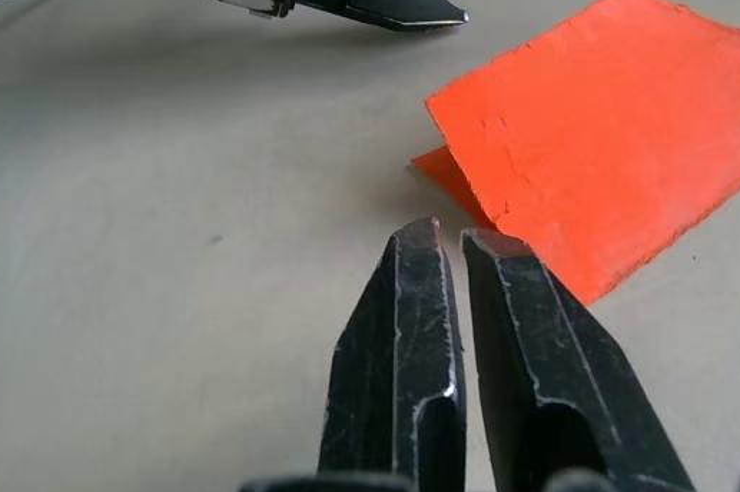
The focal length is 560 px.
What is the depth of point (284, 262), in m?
0.16
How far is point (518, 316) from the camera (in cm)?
6.8
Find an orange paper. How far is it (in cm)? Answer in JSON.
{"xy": [607, 133], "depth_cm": 15.6}
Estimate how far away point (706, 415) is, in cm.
12.5
